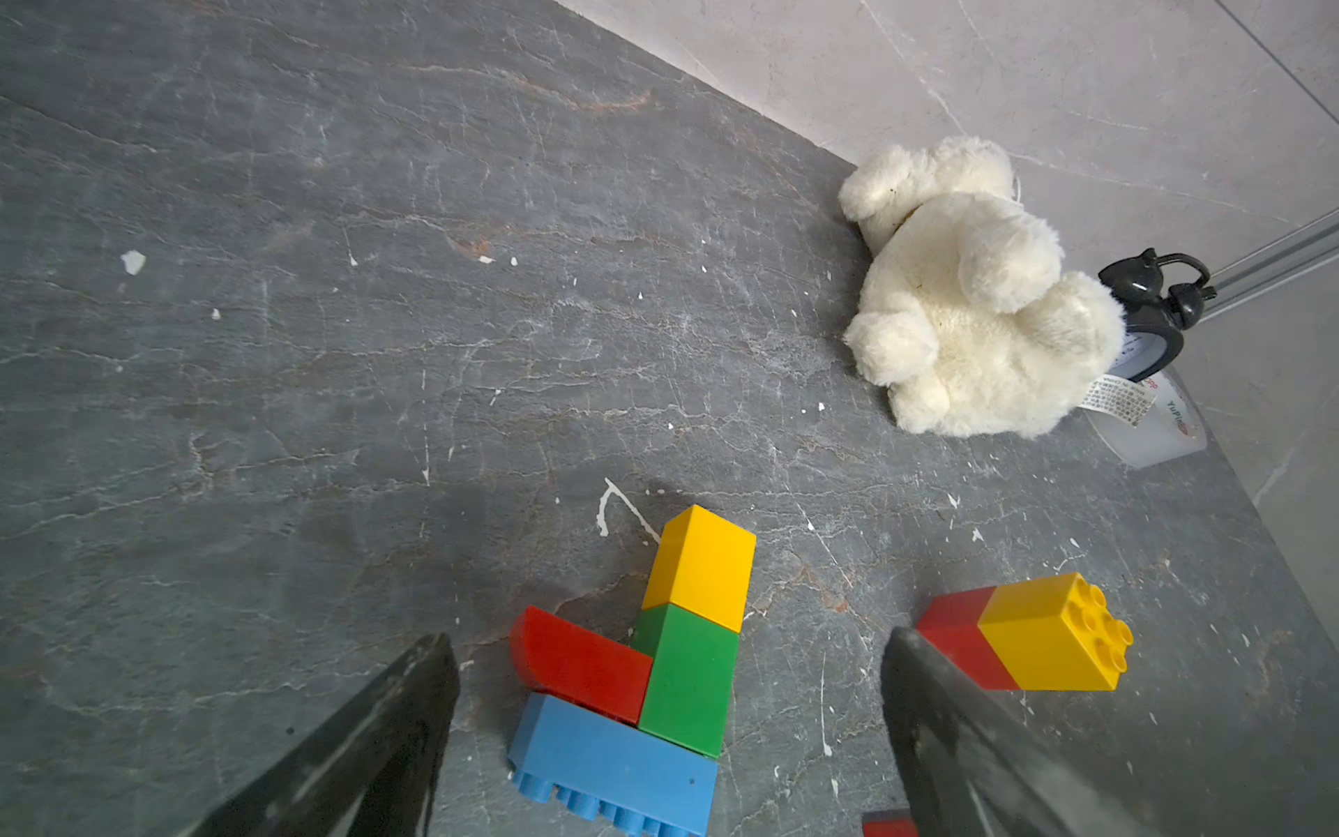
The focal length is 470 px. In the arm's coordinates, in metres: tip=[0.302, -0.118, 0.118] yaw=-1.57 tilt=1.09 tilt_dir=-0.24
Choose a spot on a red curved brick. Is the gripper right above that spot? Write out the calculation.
Red curved brick: at (579, 664)
Where the gripper would land: (575, 686)
Offset right in the image: about 0.000 m
Offset up in the image: about 0.006 m
Image right, in the arm's axes = (cos(yaw), sin(yaw)) = (cos(-1.57), sin(-1.57)) = (0.001, -1.000)
Image up, in the arm's axes = (-sin(yaw), cos(yaw)) = (1.000, 0.001)
Move = offset right * image right + offset up * image up = 0.000 * (0.001, -1.000) + 0.006 * (1.000, 0.001) = (0.006, 0.000) m
Target = tip + move = (0.302, -0.118) + (0.006, 0.000) = (0.308, -0.118) m
Distance to move = sqrt(0.006^2 + 0.000^2) = 0.006 m
Lined up (within 0.02 m)? 0.006 < 0.02, so yes
